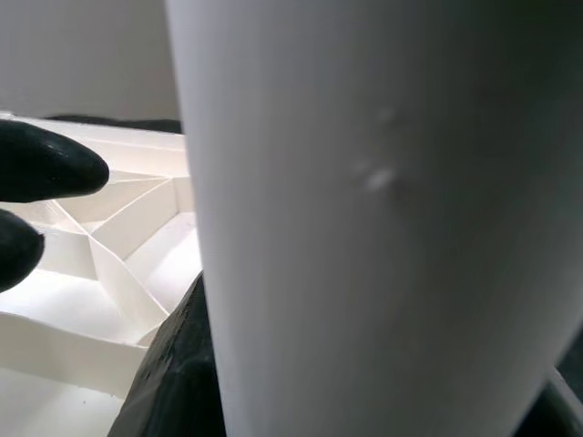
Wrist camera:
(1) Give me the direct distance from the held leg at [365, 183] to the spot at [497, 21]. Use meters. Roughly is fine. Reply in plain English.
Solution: In the real scene, the held leg at [365, 183] and the spot at [497, 21] are separated by 0.03 meters, point to point.
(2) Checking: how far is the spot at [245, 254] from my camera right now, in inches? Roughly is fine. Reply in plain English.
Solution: From the lens, the spot at [245, 254] is about 3 inches away.
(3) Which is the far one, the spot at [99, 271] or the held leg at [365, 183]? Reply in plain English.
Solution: As for the spot at [99, 271] and the held leg at [365, 183], the farther away is the spot at [99, 271].
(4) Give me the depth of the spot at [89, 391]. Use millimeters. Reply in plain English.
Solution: The spot at [89, 391] has a depth from the camera of 180 millimeters.
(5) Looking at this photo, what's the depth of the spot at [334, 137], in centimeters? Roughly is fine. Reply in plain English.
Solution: Relative to the camera, the spot at [334, 137] sits at a depth of 6 centimeters.
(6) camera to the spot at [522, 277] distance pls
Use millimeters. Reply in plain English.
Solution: Seen from the camera, the spot at [522, 277] lies at a depth of 64 millimeters.
